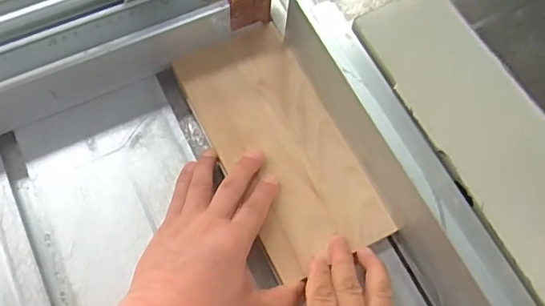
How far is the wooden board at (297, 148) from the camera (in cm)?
46.5
